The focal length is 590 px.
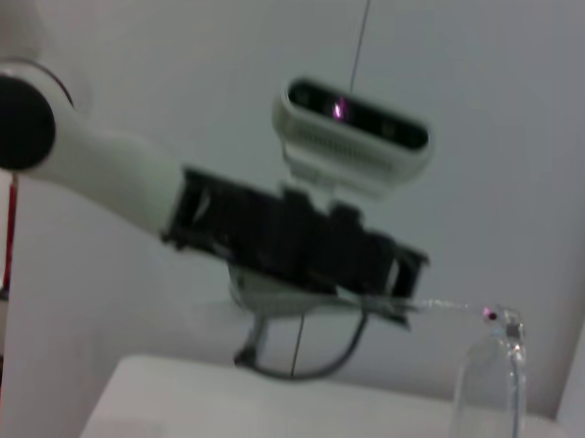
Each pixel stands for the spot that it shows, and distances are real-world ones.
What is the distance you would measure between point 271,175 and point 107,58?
0.240m

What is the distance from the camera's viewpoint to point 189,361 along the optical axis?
2.520 feet

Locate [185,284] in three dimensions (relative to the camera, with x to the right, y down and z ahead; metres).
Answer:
(-0.138, 0.084, 0.772)

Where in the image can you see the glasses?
(489, 397)

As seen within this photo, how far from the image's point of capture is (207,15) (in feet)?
2.357

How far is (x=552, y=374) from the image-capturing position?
0.857 meters

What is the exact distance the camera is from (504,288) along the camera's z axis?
2.735 feet

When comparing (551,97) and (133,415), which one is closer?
(133,415)

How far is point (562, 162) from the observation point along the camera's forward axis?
0.796 metres

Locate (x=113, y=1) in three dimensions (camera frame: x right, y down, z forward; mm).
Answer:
(-208, -254, 707)

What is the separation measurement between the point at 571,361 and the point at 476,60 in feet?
1.399

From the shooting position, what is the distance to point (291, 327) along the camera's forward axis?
818 mm

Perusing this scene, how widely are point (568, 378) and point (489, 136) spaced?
13.67 inches

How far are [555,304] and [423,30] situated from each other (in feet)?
1.386

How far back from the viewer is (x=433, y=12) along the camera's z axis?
29.16 inches

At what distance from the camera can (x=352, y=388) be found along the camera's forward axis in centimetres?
77.2

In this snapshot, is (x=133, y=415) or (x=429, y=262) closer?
(x=133, y=415)
